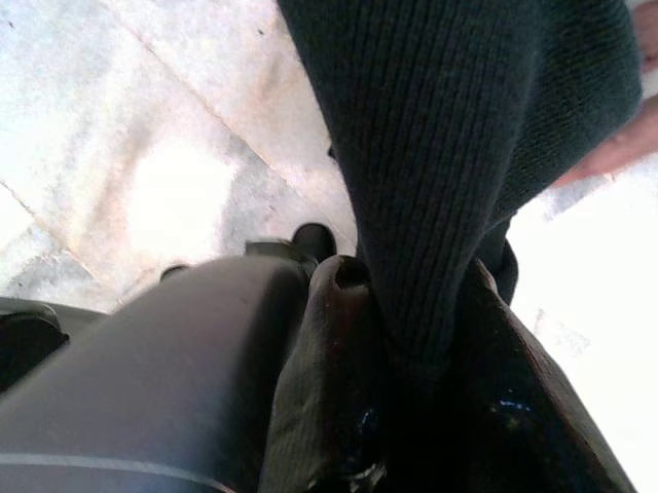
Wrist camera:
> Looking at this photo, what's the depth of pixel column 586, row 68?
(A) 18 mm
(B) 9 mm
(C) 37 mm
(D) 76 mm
D
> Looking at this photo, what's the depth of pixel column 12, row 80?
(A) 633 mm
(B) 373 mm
A
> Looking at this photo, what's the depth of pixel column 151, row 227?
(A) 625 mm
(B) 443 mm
A
